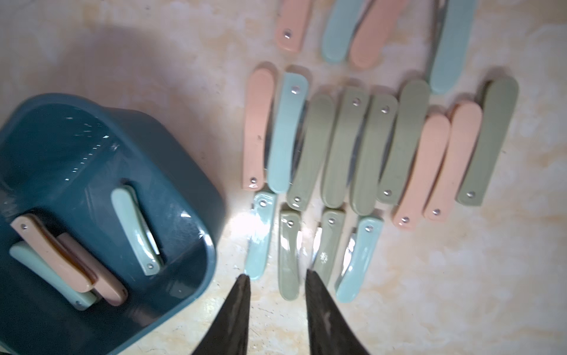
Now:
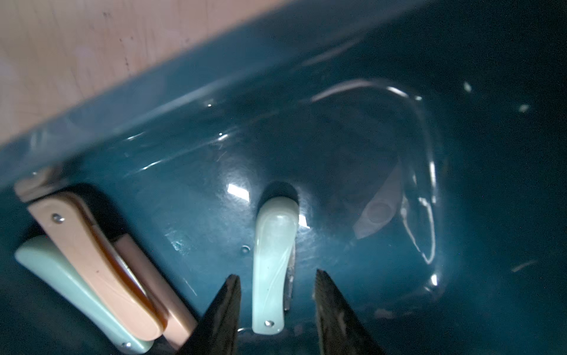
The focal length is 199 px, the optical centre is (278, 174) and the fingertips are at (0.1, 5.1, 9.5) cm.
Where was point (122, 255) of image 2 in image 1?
[62, 243]
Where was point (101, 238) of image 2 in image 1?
[48, 234]
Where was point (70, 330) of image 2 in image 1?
[45, 297]
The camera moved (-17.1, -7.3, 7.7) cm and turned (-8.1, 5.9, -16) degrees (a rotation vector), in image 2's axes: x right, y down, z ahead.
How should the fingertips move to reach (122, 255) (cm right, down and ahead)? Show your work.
In image 1: (62, 243)
Lens distortion: small
Corrected for the turn = (62, 243) rotated by (8.1, -5.9, 16) degrees = (8, 149)
Shift in x = 8 − 122 = -114 px
Pixels from centre = 8 − 278 = -270 px
Depth = (focal length × move right − pixels from centre × move ahead) ÷ shift = (199 × (-17.1) − (-270) × 7.7) ÷ (-114) = (-3402.9 − (-2079)) ÷ (-114) = -1323.9 ÷ (-114) = 11.6 cm
Right of the camera ≈ -9.1 cm
Down from the camera ≈ 4.4 cm
Offset = (right, down, depth) − fingertips = (-9.1, 4.4, 11.6) − (0.1, 5.1, 9.5) = (-9.2, -0.7, 2.1) cm
Between the fingers? no
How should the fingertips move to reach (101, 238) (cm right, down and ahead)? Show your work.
In image 1: (48, 234)
Lens distortion: small
Corrected for the turn = (48, 234) rotated by (8.1, -5.9, 16) degrees = (-9, 135)
Shift in x = -9 − 101 = -110 px
Pixels from centre = -9 − 278 = -287 px
Depth = (focal length × move right − pixels from centre × move ahead) ÷ shift = (199 × (-17.1) − (-287) × 7.7) ÷ (-110) = (-3402.9 − (-2209.9)) ÷ (-110) = -1193 ÷ (-110) = 10.8 cm
Right of the camera ≈ -9.7 cm
Down from the camera ≈ 3.2 cm
Offset = (right, down, depth) − fingertips = (-9.7, 3.2, 10.8) − (0.1, 5.1, 9.5) = (-9.8, -1.9, 1.3) cm
Between the fingers? no
